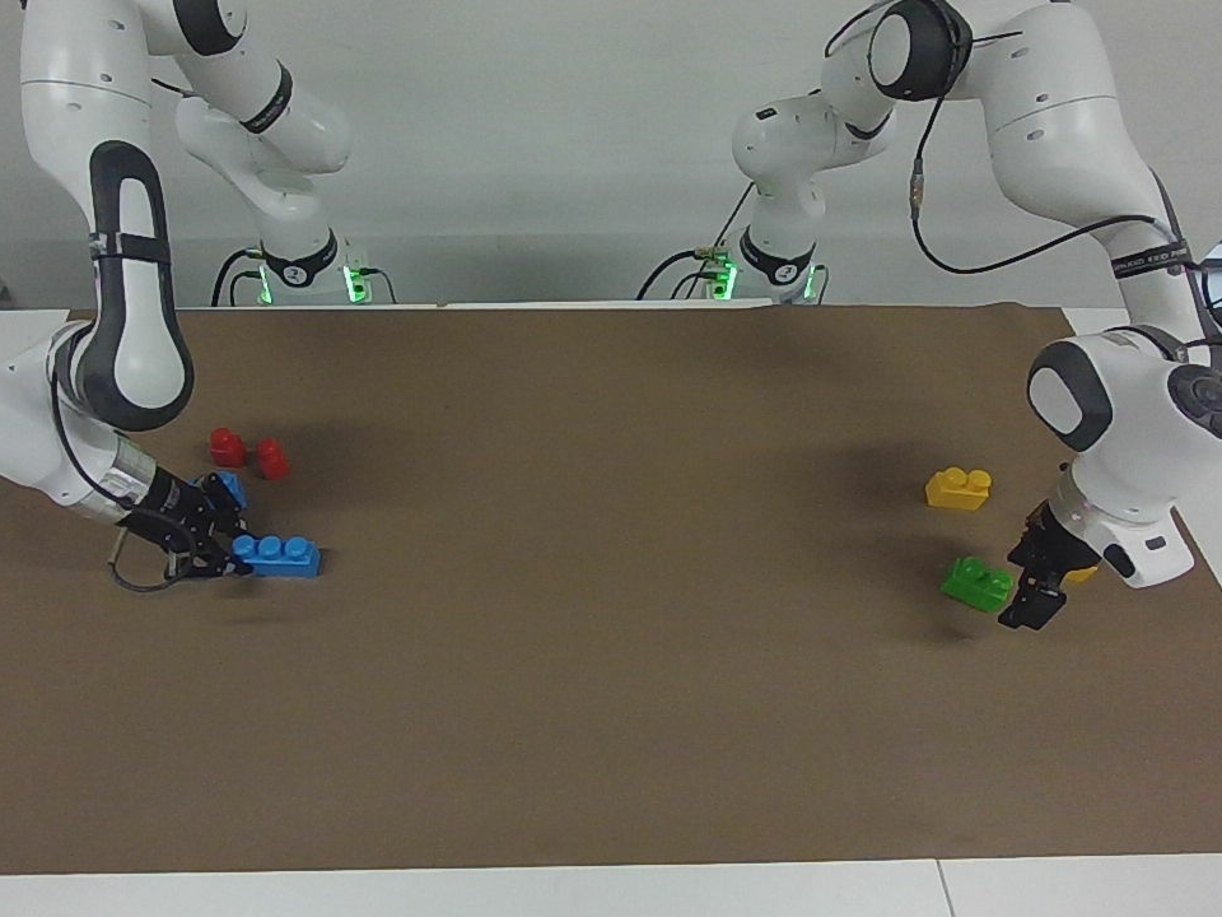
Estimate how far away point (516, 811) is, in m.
0.81
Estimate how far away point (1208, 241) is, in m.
2.01
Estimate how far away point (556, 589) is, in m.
0.96
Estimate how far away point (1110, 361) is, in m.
0.71
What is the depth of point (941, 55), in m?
0.79
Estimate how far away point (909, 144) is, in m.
1.76
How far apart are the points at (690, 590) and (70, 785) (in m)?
0.72
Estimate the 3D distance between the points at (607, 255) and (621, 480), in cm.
106.2
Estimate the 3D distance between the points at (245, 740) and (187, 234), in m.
1.41
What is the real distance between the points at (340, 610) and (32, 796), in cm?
35.6
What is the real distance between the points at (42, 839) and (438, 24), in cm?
143.4
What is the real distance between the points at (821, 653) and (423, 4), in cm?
133.2
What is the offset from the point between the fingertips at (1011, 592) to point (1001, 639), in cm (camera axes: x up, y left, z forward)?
-5.8, 0.5, 1.2
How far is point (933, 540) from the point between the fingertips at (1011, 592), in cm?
11.3
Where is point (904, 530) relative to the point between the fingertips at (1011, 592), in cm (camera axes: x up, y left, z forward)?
6.4, 8.1, 9.7
